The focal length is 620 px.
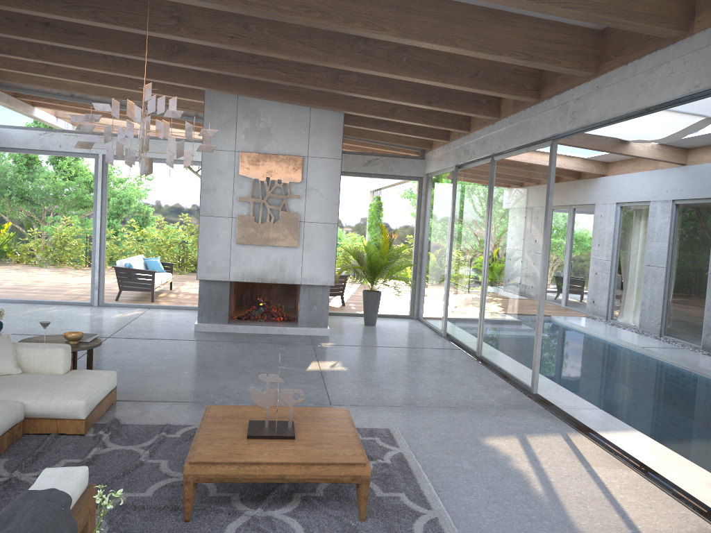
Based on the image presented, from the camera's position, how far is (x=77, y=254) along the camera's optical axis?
1088cm

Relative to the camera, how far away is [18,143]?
416 inches

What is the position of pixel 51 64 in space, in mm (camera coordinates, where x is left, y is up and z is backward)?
(4469, 2961, -9038)

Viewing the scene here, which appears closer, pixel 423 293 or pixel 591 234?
pixel 423 293

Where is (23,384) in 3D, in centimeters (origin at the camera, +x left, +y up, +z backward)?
(259, -92, -480)

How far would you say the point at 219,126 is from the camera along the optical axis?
352 inches

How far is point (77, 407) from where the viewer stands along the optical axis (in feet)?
15.1

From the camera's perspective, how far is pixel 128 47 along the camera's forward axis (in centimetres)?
703

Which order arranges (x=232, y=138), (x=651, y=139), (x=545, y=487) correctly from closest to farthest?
(x=545, y=487), (x=232, y=138), (x=651, y=139)

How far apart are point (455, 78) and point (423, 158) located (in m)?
5.15

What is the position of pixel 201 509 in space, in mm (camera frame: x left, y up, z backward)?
(887, -1404, -3553)

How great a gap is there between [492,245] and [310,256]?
2739mm

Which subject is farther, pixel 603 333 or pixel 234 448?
pixel 603 333

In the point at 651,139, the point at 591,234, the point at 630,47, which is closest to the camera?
the point at 630,47

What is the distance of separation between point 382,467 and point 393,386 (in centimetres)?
230

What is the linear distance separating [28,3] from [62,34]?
1172mm

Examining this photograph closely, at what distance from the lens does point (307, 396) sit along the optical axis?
606 cm

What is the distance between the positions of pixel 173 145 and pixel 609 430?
4467 millimetres

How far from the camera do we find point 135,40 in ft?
23.1

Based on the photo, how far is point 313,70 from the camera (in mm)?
7313

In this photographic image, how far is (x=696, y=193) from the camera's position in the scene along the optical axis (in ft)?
34.0

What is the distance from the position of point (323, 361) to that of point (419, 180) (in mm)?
5037

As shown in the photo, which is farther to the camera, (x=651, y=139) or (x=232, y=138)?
(x=651, y=139)
